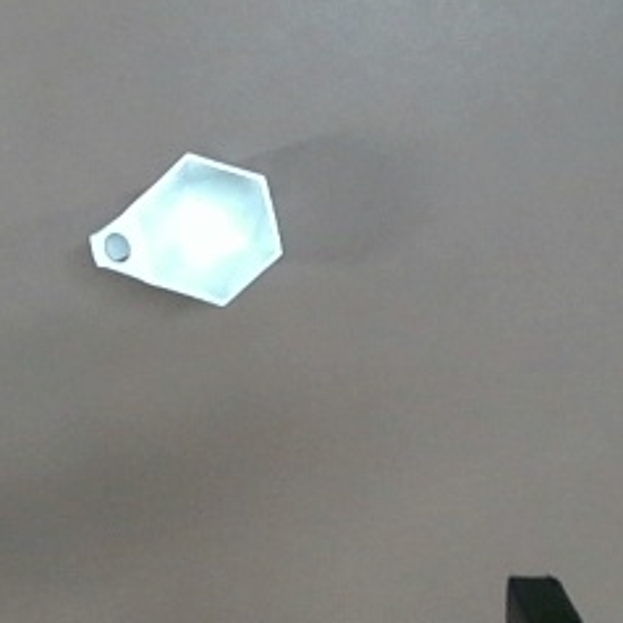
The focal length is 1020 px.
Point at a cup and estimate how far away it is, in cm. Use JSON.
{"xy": [189, 231], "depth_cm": 62.6}
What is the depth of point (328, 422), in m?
0.684
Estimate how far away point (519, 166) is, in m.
0.662
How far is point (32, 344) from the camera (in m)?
0.685
